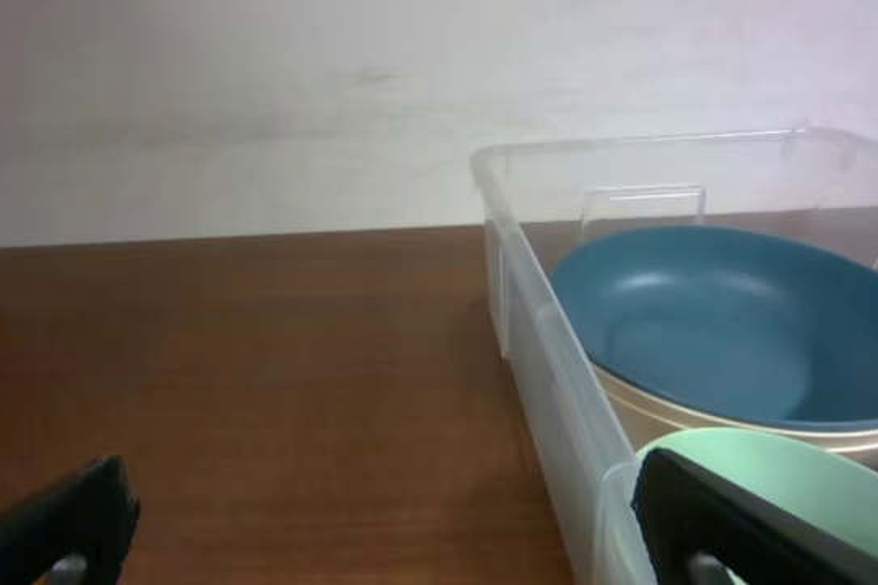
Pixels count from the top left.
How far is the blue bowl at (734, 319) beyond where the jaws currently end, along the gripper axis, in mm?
252
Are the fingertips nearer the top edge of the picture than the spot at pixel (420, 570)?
yes
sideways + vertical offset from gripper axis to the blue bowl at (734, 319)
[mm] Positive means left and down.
-241, 105
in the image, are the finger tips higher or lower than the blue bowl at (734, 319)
lower
